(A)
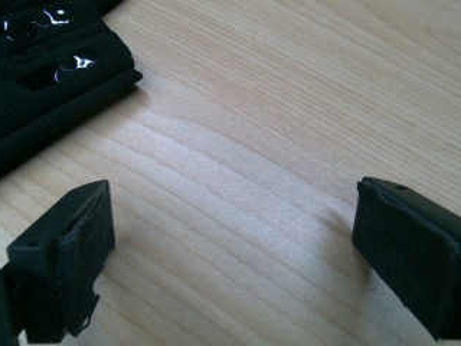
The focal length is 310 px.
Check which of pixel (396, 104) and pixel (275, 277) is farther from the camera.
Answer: pixel (396, 104)
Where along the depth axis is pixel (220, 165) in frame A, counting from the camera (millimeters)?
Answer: about 117mm
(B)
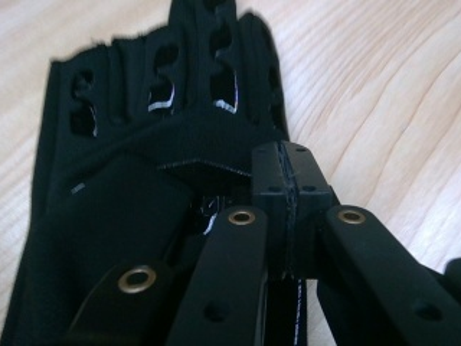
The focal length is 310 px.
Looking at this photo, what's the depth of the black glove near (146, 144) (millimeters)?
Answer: about 112mm
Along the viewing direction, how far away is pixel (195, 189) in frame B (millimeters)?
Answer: about 109mm
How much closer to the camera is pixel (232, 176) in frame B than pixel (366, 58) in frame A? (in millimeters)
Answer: 42mm
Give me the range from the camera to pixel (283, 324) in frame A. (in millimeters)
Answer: about 94mm
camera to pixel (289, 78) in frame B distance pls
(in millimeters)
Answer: about 138mm
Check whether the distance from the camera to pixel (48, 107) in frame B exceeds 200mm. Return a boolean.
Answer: false
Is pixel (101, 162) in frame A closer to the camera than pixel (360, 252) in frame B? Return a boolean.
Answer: false
